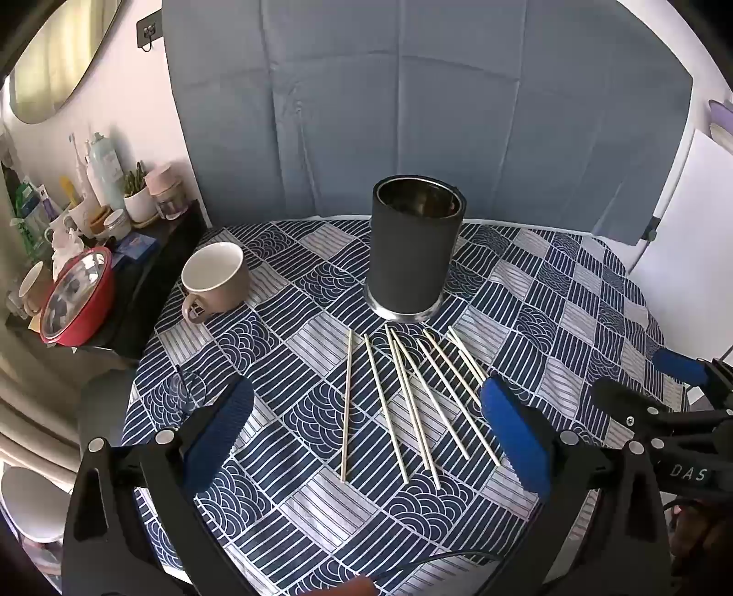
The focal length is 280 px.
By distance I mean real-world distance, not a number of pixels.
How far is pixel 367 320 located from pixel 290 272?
141mm

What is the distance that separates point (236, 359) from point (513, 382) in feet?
1.10

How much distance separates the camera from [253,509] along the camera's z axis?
0.19 meters

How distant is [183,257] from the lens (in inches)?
16.25

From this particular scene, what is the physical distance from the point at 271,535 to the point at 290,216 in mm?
474

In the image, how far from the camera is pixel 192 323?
330 mm

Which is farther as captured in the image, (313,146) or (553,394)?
(313,146)

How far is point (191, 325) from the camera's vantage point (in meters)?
0.33

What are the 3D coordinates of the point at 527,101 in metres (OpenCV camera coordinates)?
(0.248, -0.305, 0.293)

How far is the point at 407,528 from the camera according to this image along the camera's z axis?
19.3 centimetres

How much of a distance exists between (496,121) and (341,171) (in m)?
0.26

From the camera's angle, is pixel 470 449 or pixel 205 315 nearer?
pixel 470 449

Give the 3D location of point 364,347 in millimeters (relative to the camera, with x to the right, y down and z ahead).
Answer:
(1, 52, 325)

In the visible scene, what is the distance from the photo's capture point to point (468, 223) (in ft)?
1.64

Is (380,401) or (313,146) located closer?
(380,401)

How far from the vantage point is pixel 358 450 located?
9.68 inches

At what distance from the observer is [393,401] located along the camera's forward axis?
11.07 inches
